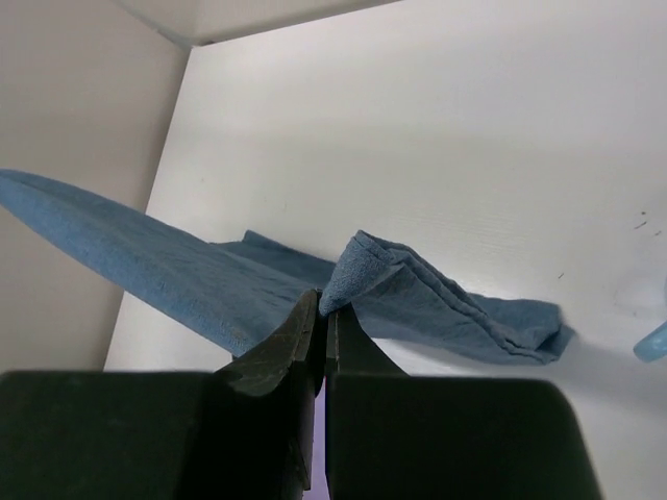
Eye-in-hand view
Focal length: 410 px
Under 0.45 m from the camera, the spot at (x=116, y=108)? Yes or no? no
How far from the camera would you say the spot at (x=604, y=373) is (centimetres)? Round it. 36 cm from the camera.
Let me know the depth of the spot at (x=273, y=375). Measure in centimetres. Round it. Its depth is about 7 cm.
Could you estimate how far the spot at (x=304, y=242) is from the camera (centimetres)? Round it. About 57 cm.
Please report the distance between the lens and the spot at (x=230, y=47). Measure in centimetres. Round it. The camera is 78 cm from the spot at (x=230, y=47).
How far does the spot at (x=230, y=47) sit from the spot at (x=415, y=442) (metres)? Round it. They're about 0.87 m apart.
